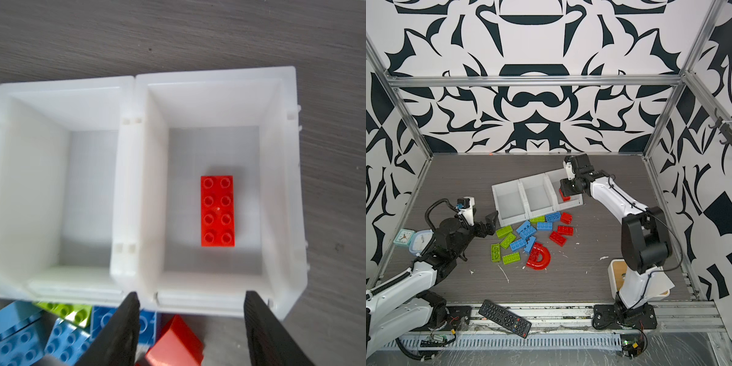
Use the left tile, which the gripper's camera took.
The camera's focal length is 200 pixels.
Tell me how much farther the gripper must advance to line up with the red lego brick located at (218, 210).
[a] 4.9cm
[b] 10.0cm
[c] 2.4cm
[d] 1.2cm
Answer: b
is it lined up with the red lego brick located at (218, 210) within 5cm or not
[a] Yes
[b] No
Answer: a
